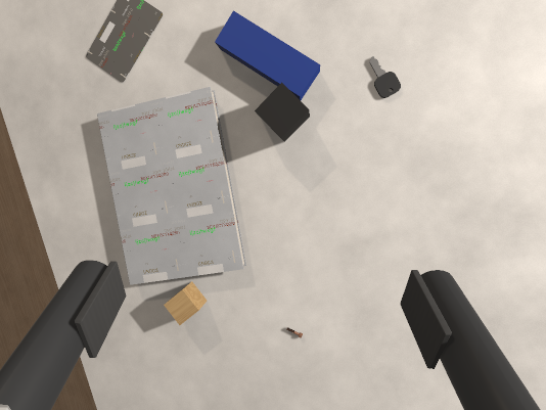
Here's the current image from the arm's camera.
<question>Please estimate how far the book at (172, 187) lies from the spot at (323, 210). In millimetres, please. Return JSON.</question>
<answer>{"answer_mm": 158}</answer>
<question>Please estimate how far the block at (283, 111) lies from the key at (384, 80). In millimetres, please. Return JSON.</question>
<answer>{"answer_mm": 105}</answer>
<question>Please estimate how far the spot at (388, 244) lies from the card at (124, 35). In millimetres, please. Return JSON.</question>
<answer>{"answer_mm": 354}</answer>
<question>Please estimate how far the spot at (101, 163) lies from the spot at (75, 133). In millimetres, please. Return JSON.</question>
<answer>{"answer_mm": 46}</answer>
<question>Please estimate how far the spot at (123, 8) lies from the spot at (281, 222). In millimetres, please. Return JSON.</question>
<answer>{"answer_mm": 285}</answer>
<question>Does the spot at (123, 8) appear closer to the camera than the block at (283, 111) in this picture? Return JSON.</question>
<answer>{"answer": false}</answer>
